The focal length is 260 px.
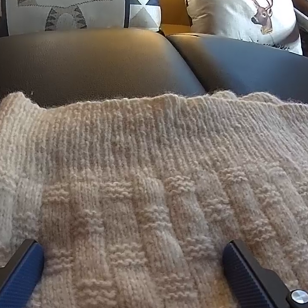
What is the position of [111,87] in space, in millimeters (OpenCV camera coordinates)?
(-40, -64, 241)

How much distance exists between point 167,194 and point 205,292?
5.3 cm

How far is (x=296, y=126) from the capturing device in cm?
20.3

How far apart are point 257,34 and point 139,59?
65.0cm

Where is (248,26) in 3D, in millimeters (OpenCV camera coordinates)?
(306, -407, 724)

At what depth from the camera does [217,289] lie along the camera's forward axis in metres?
0.10

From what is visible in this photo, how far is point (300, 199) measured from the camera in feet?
0.46

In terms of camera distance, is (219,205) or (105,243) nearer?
(105,243)

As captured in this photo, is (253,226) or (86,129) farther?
(86,129)

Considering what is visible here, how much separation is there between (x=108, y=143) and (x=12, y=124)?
0.06 meters

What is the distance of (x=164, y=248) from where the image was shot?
0.11 metres

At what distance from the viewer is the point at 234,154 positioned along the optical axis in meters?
0.16

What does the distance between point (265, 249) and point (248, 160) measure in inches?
2.36

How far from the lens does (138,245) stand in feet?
0.37

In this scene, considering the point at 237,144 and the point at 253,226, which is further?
the point at 237,144

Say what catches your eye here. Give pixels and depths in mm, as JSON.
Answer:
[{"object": "cream knit sweater", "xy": [138, 212], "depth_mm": 124}]

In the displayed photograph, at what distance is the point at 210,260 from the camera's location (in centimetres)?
11.0

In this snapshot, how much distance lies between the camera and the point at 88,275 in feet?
0.32
